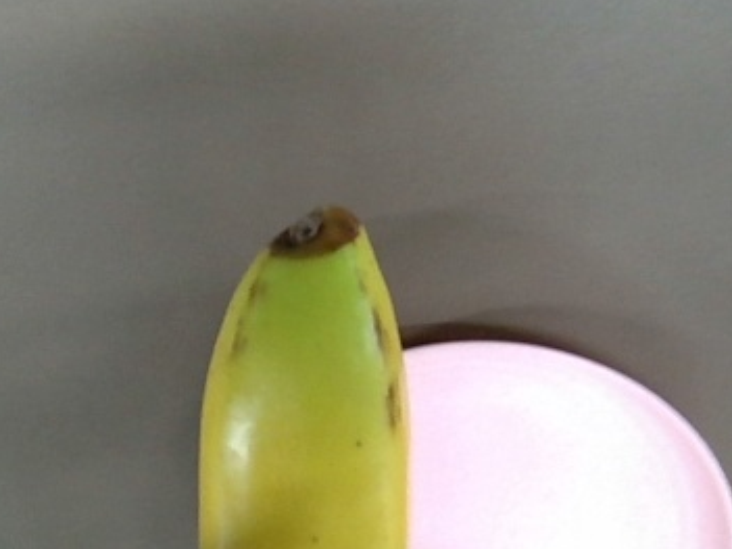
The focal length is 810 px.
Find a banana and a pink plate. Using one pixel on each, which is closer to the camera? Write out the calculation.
Banana: at (303, 426), depth ~ 12.8 cm
Pink plate: at (576, 531), depth ~ 31.7 cm
Depths: 12.8 < 31.7
Answer: banana
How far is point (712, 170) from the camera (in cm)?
26.4
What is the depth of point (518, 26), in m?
0.251
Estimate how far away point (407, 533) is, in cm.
14.4
